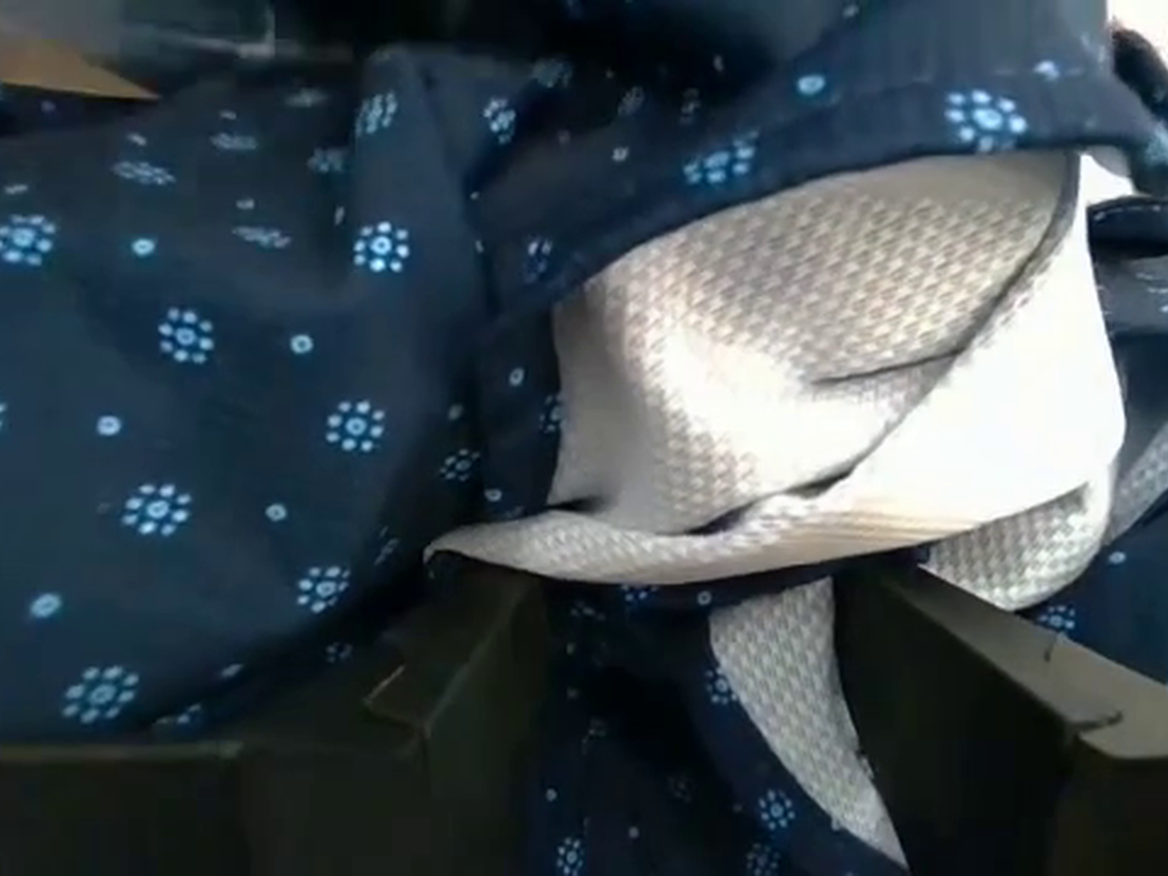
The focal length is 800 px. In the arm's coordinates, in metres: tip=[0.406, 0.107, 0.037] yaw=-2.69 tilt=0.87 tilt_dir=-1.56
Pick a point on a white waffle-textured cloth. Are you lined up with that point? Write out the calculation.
White waffle-textured cloth: pixel (869, 366)
Spot straight below the gripper: (692, 576)
Error right in the picture ≈ 0.001 m
Error up in the picture ≈ 0.015 m
Picture right, in the arm's axes = (cos(yaw), sin(yaw)) = (cos(-2.69), sin(-2.69)) = (-0.900, -0.436)
Picture up, in the arm's axes = (-sin(yaw), cos(yaw)) = (0.436, -0.900)
Move = error right × picture right + error up × picture up = 0.001 × (-0.900, -0.436) + 0.015 × (0.436, -0.900) = (0.006, -0.014) m
New position = tip + move = (0.406, 0.107) + (0.006, -0.014) = (0.412, 0.093) m
Distance to move = √(0.006² + (-0.014)²) = 0.015 m
Lined up (within 0.02 m)? 0.015 < 0.02, so yes
